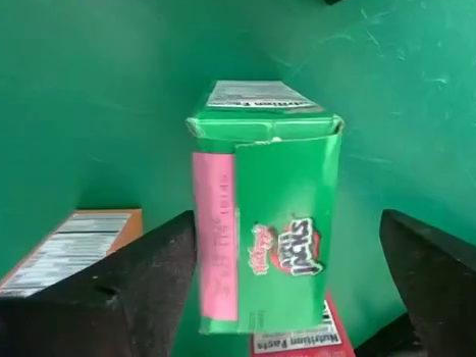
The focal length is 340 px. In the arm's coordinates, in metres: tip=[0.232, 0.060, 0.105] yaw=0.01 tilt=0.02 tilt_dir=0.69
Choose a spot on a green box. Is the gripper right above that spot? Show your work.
Green box: pixel (264, 224)
Where the gripper would land: (299, 230)
Gap right in the picture ≈ -0.012 m
Gap up in the picture ≈ 0.008 m
Picture right, in the arm's axes = (cos(yaw), sin(yaw)) = (cos(0.01), sin(0.01)) = (1.000, 0.010)
Picture up, in the arm's axes = (-sin(yaw), cos(yaw)) = (-0.010, 1.000)
Move = gap right * picture right + gap up * picture up = -0.012 * (1.000, 0.010) + 0.008 * (-0.010, 1.000) = (-0.012, 0.008) m
New position = tip + move = (0.232, 0.060) + (-0.012, 0.008) = (0.220, 0.068) m
Length of the move = sqrt((-0.012)^2 + 0.008^2) = 0.014 m
Lined up (within 0.02 m)? 0.014 < 0.02, so yes
